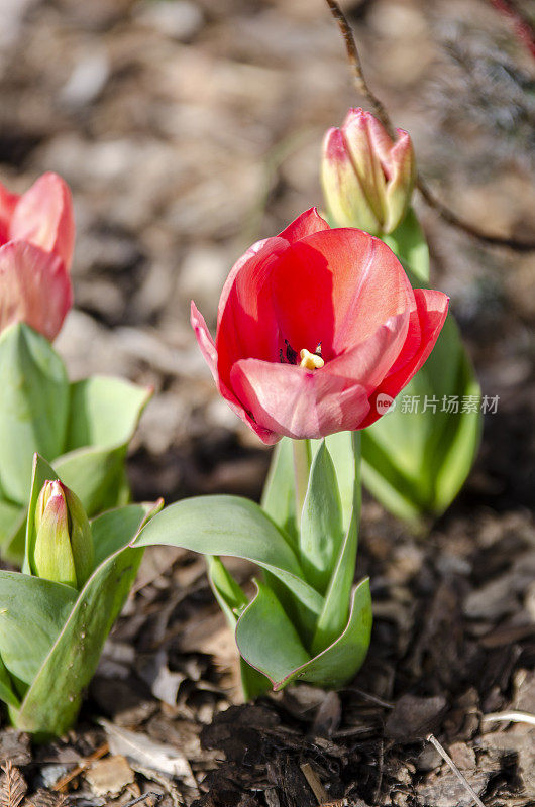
**Question:** The open red tulip at 318,330 — how wide is it in reality (mm)? Format: JSON
**Answer:** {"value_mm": 69}

**Question:** Grasp planning: width of the wood chip at 109,776 (mm)? Format: JSON
**Answer:** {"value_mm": 13}

**Question:** Length of the straight line joining the tulip petal at 248,309 and the dried leaf at 147,752 (mm)? Format: JSON
**Answer:** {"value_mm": 158}

